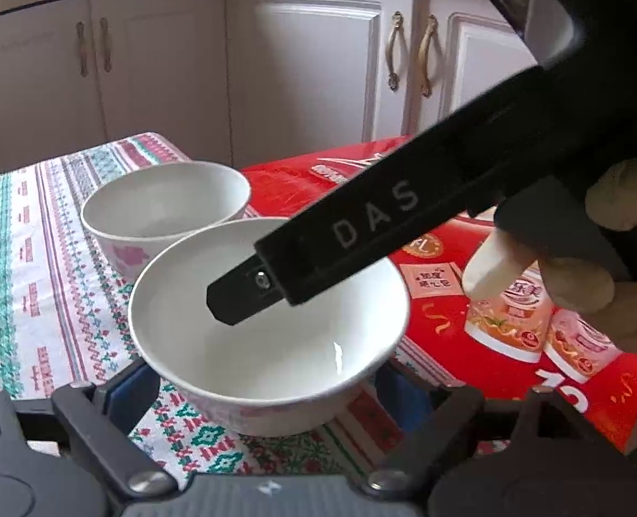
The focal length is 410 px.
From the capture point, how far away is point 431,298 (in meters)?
0.274

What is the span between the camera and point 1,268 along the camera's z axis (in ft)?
0.807

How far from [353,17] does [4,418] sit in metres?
0.781

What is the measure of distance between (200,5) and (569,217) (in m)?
1.092

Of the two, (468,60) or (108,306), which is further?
(468,60)

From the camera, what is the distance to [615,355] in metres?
0.239

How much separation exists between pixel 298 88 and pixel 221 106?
342mm

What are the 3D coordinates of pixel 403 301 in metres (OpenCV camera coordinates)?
(0.031, 0.015, 0.147)

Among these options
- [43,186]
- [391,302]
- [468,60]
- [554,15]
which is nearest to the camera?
[554,15]

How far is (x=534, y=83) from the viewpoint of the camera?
7.4 centimetres

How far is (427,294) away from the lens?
0.911ft

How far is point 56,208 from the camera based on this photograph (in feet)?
1.061

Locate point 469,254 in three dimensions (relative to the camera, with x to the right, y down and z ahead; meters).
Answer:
(0.125, -0.004, 0.322)

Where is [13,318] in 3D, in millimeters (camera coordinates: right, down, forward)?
(-195, 39, 208)

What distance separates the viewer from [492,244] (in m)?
0.138

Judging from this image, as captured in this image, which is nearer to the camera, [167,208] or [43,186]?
[167,208]

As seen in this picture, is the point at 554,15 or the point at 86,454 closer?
the point at 86,454

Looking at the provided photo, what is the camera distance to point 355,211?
8.7 cm

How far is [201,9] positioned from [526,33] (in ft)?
3.411

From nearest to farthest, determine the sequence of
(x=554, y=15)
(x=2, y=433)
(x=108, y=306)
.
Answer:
(x=2, y=433) < (x=554, y=15) < (x=108, y=306)

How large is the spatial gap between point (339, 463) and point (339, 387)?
0.220 feet

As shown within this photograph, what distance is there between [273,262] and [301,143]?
0.884 meters

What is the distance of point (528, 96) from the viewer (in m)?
0.074
